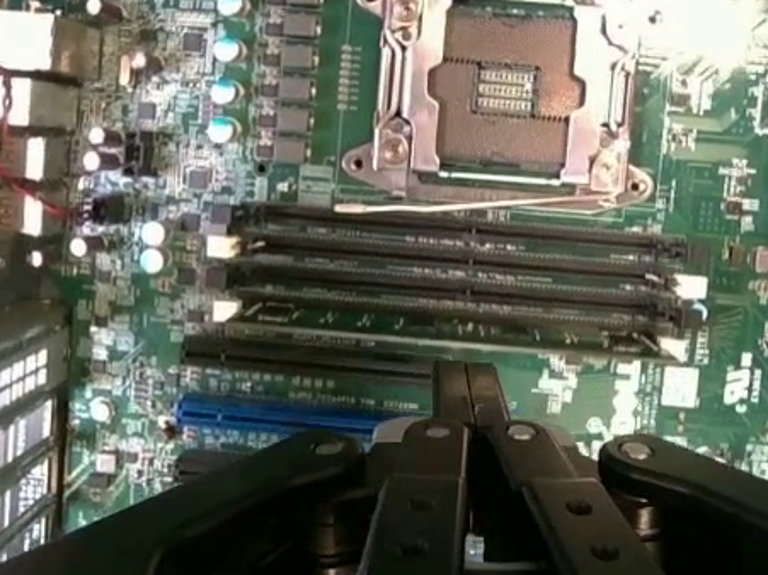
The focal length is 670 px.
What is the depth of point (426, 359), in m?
0.226
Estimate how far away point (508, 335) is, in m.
0.223
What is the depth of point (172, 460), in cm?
23.4
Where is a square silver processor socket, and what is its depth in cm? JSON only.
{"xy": [501, 101], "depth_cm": 22.2}
